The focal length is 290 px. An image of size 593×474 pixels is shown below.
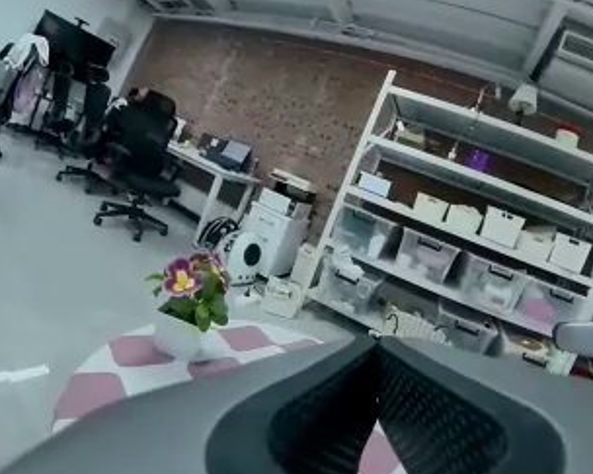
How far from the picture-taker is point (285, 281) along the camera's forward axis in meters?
2.355

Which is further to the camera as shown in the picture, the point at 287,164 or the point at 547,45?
the point at 287,164

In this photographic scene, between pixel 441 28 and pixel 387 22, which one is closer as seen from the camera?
pixel 441 28

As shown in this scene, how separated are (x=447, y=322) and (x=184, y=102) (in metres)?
3.942

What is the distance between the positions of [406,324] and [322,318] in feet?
2.491

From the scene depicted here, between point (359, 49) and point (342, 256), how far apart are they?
2255 millimetres

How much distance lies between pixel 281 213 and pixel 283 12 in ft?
9.202

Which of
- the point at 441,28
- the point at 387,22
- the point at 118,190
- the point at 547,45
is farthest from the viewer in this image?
the point at 118,190

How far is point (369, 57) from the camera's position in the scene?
2.665 meters

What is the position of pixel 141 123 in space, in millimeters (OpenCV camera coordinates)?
(-1354, -910, 2374)

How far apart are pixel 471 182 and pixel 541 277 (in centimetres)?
98.6

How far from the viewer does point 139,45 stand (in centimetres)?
430.5

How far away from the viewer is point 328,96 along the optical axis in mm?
2856

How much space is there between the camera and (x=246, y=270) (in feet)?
7.504

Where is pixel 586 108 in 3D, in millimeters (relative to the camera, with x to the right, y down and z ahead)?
(2473, -1090, 1613)

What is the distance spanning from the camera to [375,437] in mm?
353

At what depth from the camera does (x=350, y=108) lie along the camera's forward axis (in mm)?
2755

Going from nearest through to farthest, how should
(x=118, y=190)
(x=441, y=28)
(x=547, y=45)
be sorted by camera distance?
(x=547, y=45) < (x=441, y=28) < (x=118, y=190)

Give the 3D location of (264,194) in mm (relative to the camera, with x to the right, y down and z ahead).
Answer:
(-281, -363, 2553)

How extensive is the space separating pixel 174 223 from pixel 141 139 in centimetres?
95.8

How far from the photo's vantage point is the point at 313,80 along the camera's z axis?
2.940 m

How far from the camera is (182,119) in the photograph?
3.623m

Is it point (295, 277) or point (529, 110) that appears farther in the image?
point (295, 277)
